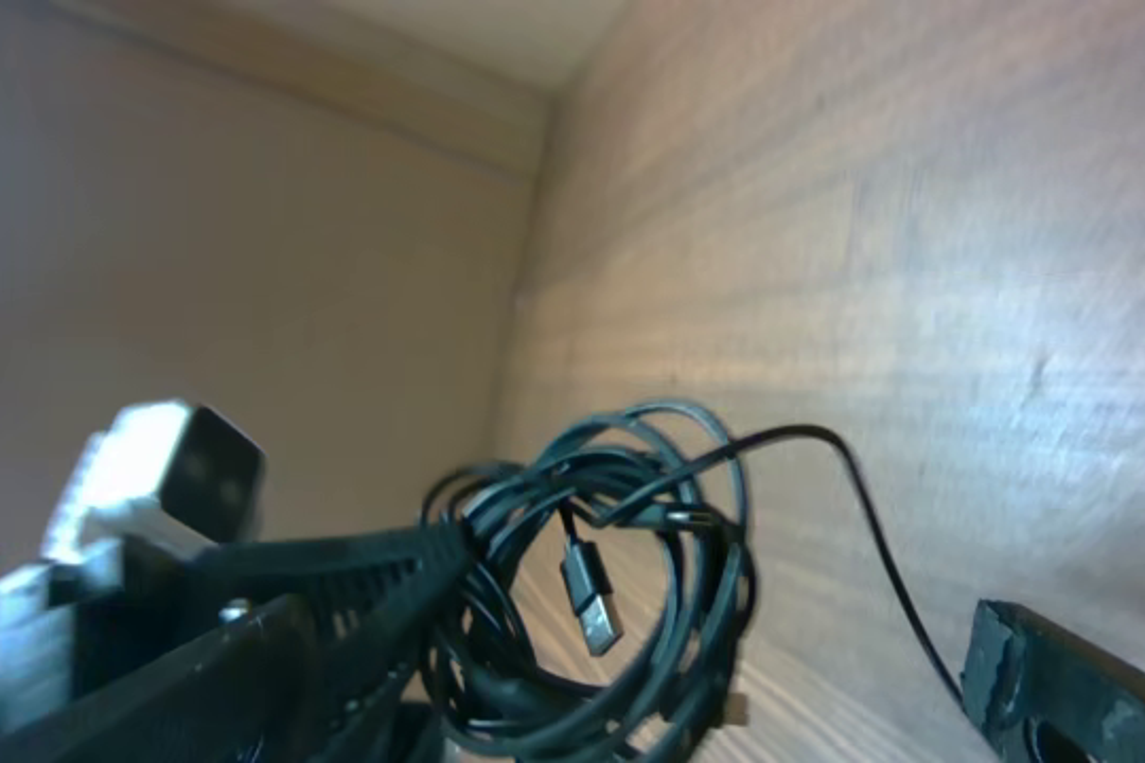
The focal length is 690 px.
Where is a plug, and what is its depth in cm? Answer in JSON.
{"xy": [582, 569], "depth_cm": 18.9}
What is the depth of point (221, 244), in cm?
74.7
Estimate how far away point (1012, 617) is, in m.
0.09
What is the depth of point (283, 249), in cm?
77.2
